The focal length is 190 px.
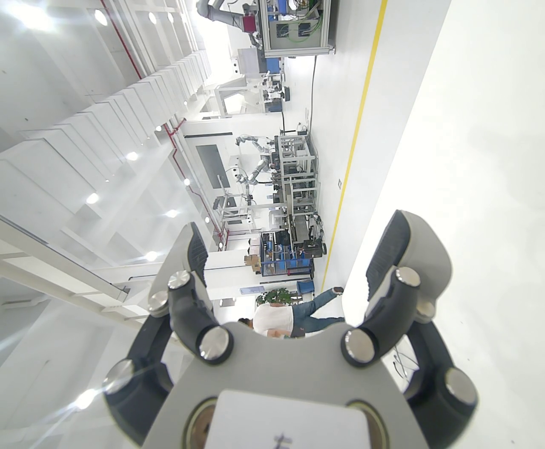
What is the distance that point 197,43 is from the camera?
5493 millimetres

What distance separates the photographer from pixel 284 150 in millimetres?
4392

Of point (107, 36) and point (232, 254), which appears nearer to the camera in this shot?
point (107, 36)

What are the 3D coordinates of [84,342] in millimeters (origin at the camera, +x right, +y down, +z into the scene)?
(-4719, 3056, 4347)

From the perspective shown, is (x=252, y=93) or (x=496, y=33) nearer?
(x=496, y=33)

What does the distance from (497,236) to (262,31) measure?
3.17 metres

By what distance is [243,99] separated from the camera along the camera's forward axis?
618.6cm

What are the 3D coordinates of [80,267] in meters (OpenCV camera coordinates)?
(-4.664, 1.287, 4.238)

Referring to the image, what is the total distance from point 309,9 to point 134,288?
25.315 ft

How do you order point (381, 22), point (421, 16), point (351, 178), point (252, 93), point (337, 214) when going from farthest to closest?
1. point (252, 93)
2. point (337, 214)
3. point (351, 178)
4. point (381, 22)
5. point (421, 16)

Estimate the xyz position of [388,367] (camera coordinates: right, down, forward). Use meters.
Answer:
(0.233, 0.368, 0.444)

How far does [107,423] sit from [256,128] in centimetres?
809.5

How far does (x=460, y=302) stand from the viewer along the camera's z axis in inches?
9.53

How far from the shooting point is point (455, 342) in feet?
0.83

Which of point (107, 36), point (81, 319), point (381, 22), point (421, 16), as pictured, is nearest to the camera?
point (421, 16)

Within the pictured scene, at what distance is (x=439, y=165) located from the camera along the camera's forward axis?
0.25 metres

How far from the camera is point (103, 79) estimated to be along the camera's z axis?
3.89 meters

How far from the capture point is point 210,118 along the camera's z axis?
6.27 meters

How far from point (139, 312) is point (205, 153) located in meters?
5.25

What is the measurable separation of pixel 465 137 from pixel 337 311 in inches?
155.05

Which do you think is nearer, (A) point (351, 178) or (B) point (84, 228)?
(A) point (351, 178)

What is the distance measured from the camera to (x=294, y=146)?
4.44 meters

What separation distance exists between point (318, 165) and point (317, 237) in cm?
167.5
